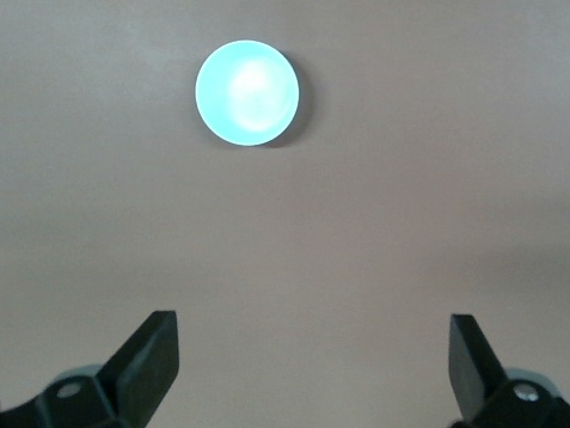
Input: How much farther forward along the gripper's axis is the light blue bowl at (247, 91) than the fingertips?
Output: ~41.3 centimeters
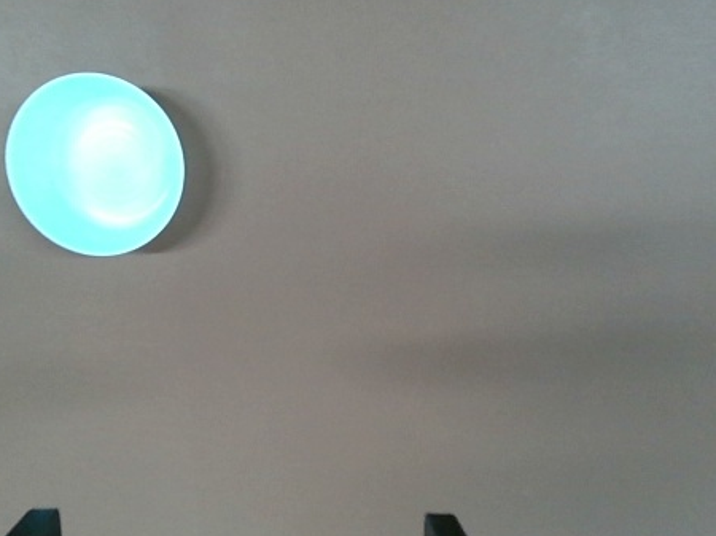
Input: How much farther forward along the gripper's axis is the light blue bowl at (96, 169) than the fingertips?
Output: ~29.5 centimeters
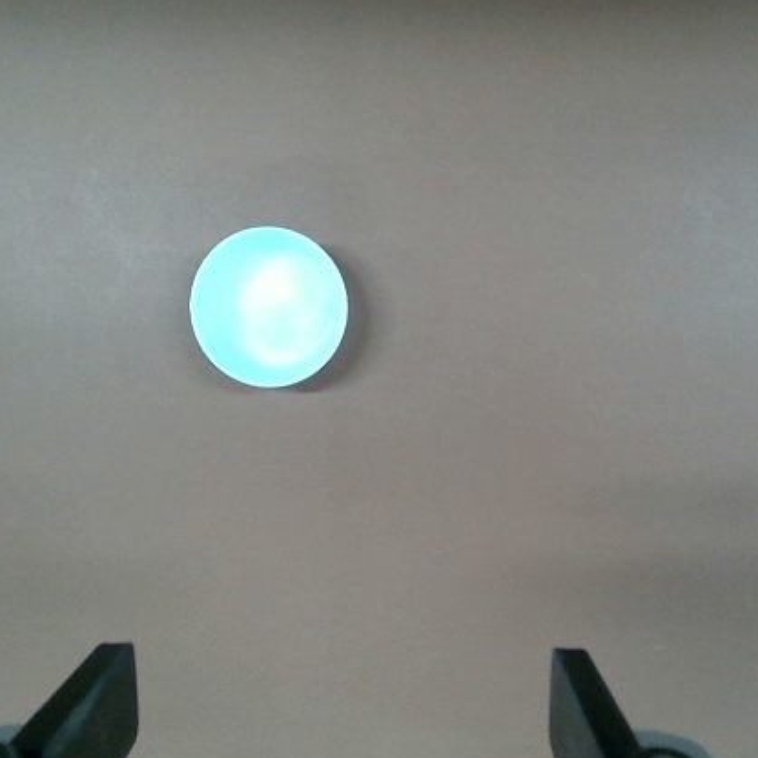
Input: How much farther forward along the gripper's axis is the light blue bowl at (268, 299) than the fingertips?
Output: ~41.3 centimeters
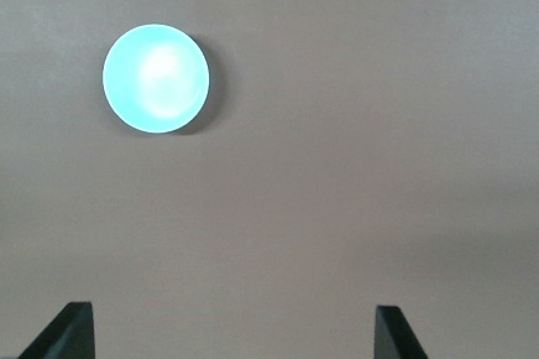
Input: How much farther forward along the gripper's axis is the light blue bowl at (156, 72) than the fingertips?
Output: ~41.3 centimeters
